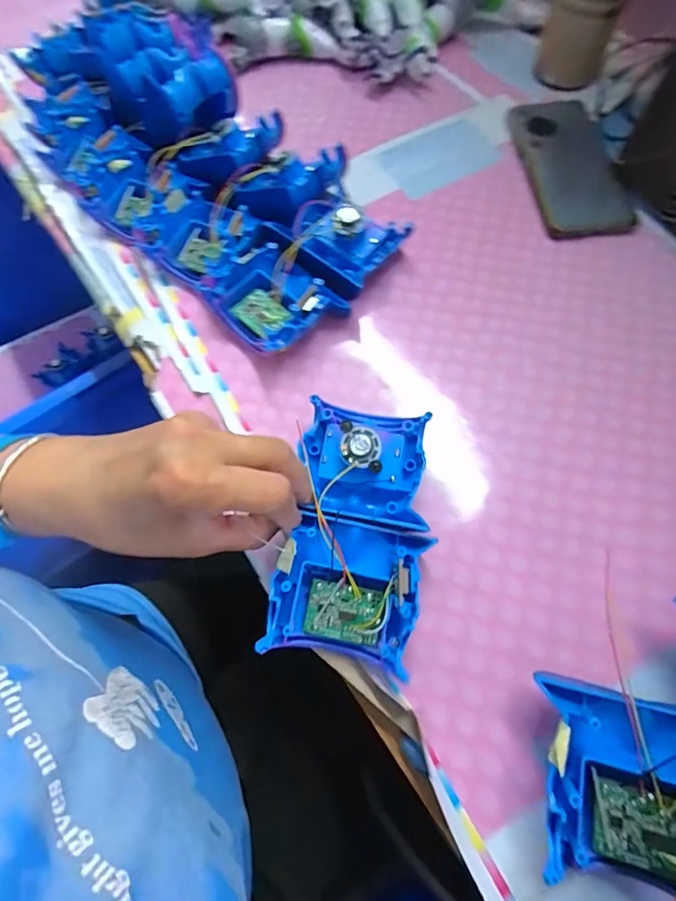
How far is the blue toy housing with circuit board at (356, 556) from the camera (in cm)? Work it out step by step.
Edge pixels: (382, 416), (333, 652)
Real span across the line of sight: about 14.8 cm
Apparent span = sqrt((382 - 333)^2 + (652 - 416)^2) = 241 px
Focal length: about 450 px
Depth = focal length * real span / apparent span = 450 * 14.8 / 241 = 27.6 cm
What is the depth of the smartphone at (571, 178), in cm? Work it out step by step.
Edge pixels: (546, 102), (597, 236)
Real span across the line of sight: about 13.2 cm
Apparent span = sqrt((597 - 546)^2 + (236 - 102)^2) = 143 px
Depth = focal length * real span / apparent span = 450 * 13.2 / 143 = 41.5 cm
